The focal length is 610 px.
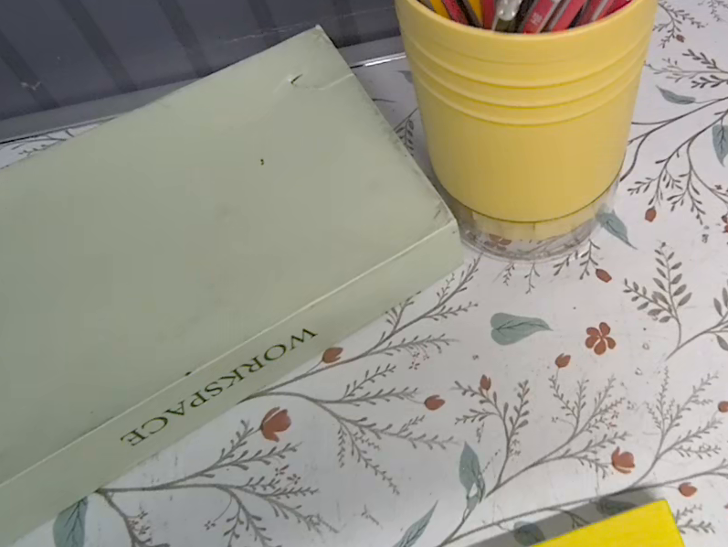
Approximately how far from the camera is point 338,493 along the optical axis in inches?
12.15

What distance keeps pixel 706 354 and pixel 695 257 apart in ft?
0.183

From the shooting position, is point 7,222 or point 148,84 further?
point 148,84

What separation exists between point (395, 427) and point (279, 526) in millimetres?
66

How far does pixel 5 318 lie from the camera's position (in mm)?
350

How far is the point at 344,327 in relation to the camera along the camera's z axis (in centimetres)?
34.1

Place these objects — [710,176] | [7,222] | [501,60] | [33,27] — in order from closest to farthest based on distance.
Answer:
[501,60]
[710,176]
[7,222]
[33,27]

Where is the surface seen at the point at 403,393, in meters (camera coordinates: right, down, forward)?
(0.023, 0.057, 0.324)

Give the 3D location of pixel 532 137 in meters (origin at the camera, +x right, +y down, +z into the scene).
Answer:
(0.072, -0.055, 0.252)

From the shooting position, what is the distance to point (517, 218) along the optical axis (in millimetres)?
302

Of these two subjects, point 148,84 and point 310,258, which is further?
point 148,84

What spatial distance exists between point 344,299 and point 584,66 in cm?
16.3

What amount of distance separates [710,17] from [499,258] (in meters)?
0.248

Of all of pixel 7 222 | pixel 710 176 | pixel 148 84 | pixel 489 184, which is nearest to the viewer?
pixel 489 184

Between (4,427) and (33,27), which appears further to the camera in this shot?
(33,27)

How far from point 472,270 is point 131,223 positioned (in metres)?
0.184

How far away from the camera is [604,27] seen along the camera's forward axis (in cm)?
20.6

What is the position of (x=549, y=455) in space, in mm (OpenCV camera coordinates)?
(91, 82, 290)

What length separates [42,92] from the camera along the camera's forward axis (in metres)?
0.516

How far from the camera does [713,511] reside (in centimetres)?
25.9

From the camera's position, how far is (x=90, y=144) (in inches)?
15.60

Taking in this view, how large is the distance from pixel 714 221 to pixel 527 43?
0.193 metres

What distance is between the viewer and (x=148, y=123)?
1.303 feet
